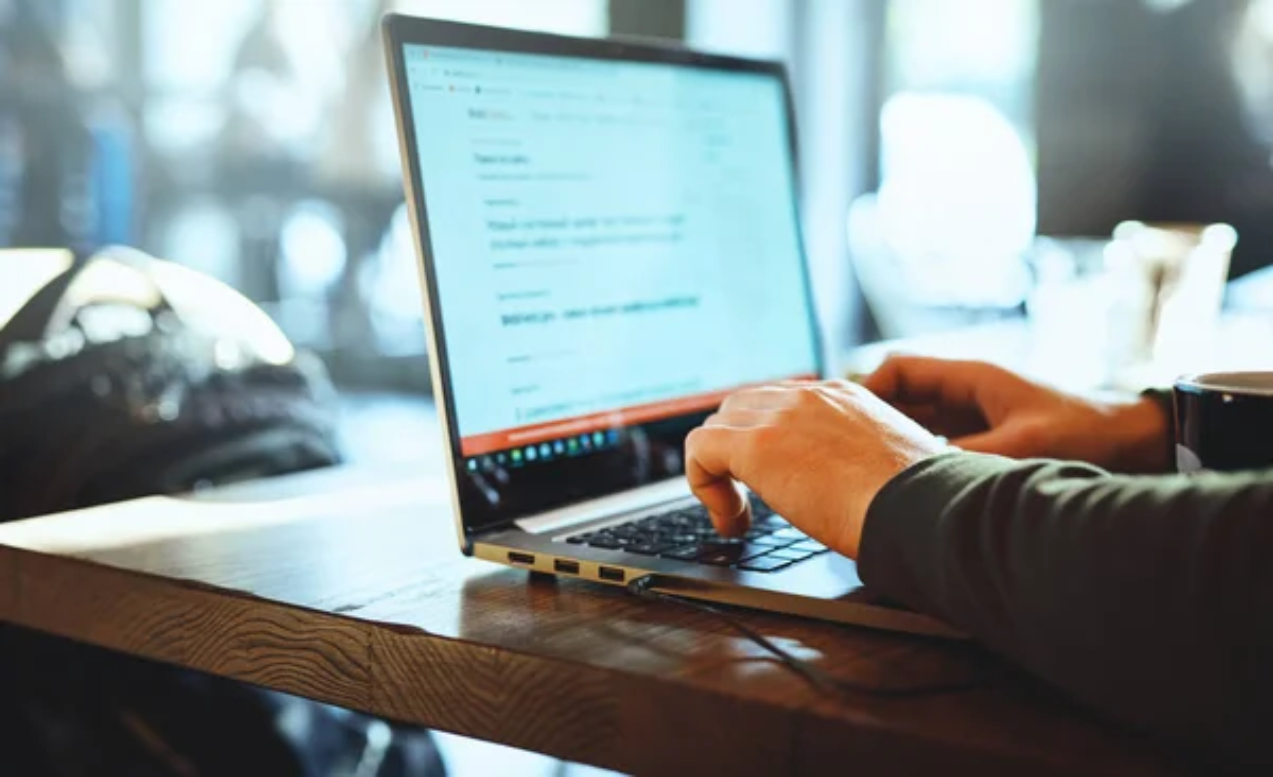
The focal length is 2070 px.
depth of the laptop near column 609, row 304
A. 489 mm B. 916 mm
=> B.
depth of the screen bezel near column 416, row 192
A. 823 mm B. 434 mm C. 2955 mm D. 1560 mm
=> A.
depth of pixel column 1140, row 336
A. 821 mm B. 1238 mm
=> B.
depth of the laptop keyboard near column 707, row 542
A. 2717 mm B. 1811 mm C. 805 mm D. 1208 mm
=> C.
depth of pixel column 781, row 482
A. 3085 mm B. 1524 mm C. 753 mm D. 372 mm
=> C.
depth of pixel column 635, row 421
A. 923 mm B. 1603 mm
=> A.
